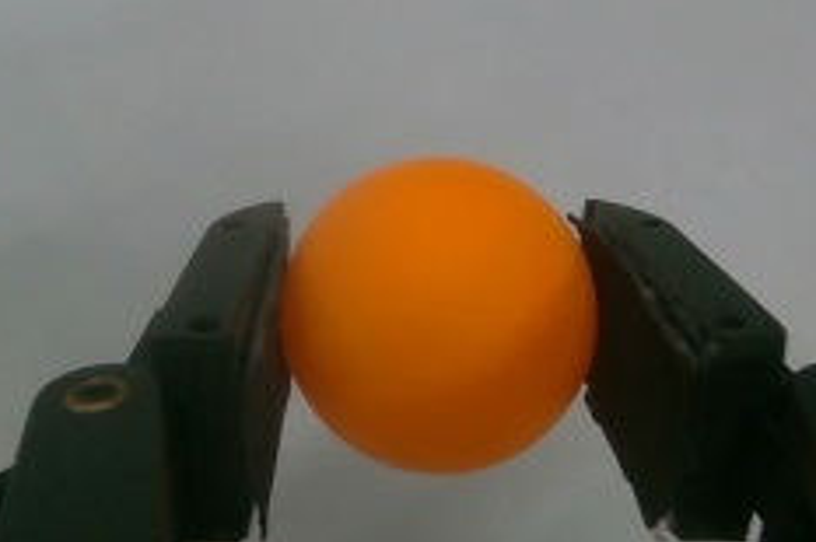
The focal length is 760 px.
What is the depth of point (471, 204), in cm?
8.4
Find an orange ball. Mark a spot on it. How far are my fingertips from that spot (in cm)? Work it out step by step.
Where the fingertips would meet: at (425, 267), depth ≈ 11.4 cm
Orange ball: at (439, 298), depth ≈ 7.9 cm
Ahead = object depth - fingertip depth = 7.9 - 11.4 = -3.5 cm
Right of the fingertips ≈ -0.1 cm
Down from the fingertips ≈ 0.1 cm
Total distance = sqrt(ahead^2 + right^2 + down^2) = sqrt((-3.5)^2 + (-0.1)^2 + 0.1^2) = 3.5 cm
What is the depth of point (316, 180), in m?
0.19
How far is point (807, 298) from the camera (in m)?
0.20
